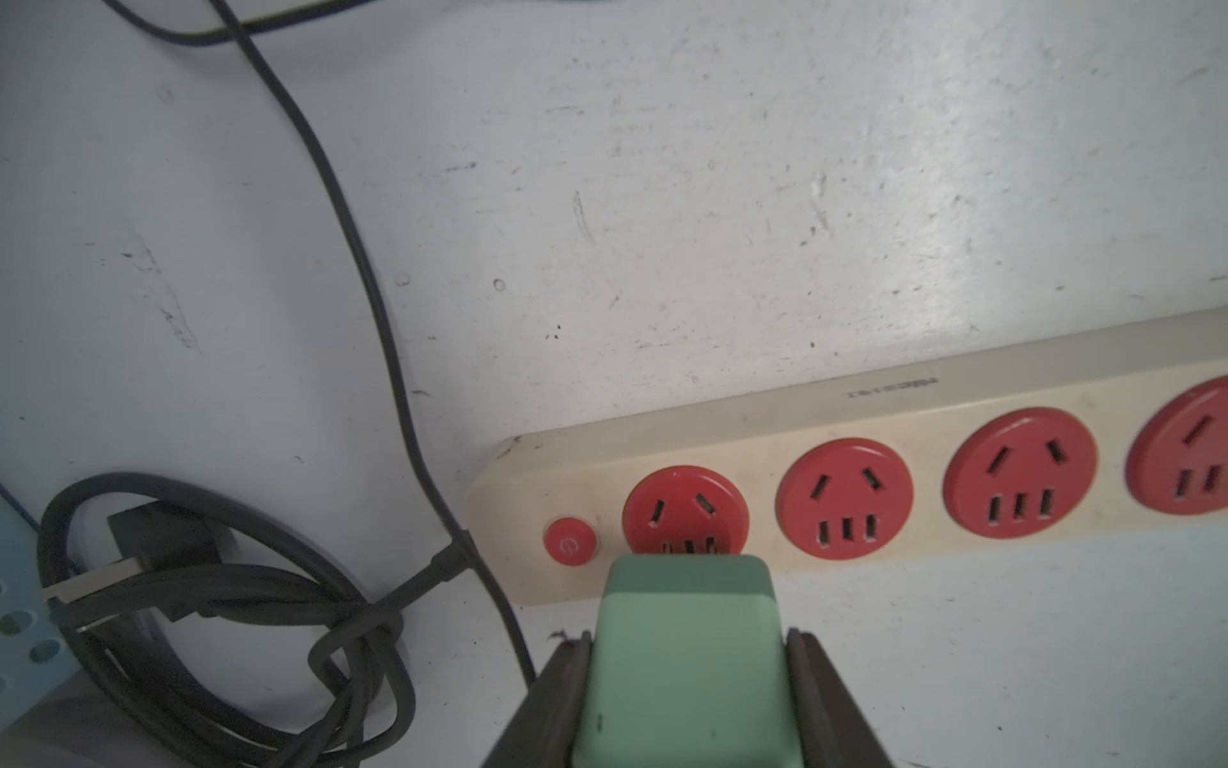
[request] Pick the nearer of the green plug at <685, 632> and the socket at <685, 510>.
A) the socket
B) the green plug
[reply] B) the green plug
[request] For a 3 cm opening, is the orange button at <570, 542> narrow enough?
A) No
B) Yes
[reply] B) Yes
